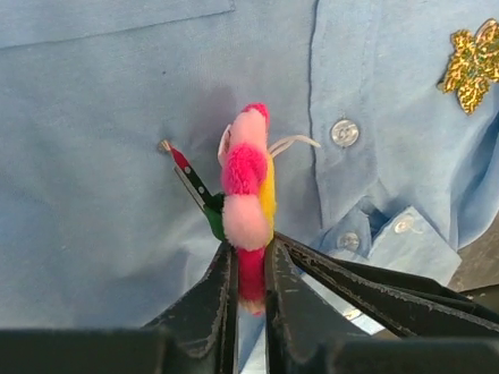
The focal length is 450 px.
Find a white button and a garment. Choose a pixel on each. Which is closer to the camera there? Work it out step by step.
White button: pixel (345, 132), depth ≈ 19.3 cm
Garment: pixel (59, 93), depth ≈ 13.3 cm
Compare the depths: 13.3 < 19.3
Closer: garment
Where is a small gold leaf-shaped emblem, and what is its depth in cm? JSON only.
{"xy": [475, 65], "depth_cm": 20.7}
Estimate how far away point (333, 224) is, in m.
0.21
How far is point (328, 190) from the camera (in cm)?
20.3
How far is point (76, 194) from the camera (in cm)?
15.0
